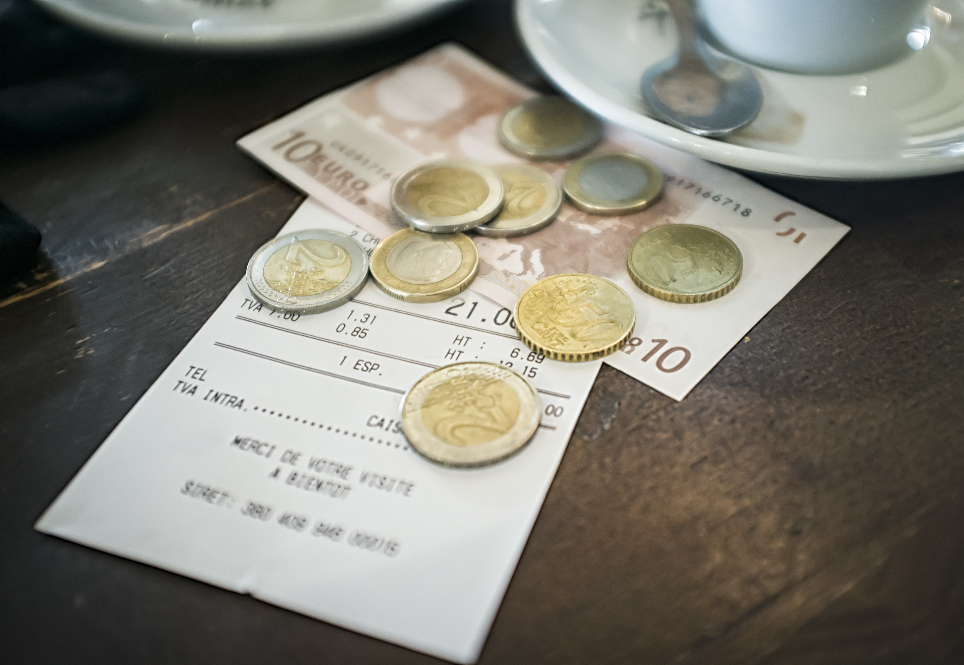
**Question:** With the gripper opened to 1.1 cm, will the bimetallic coin @ (471, 413) fit between the fingers? True or false?
**Answer:** False

**Question:** Tell me how far into the scene the bimetallic coin @ (471, 413) sits, measured from the camera. (in cm)
**Answer:** 16.8 cm

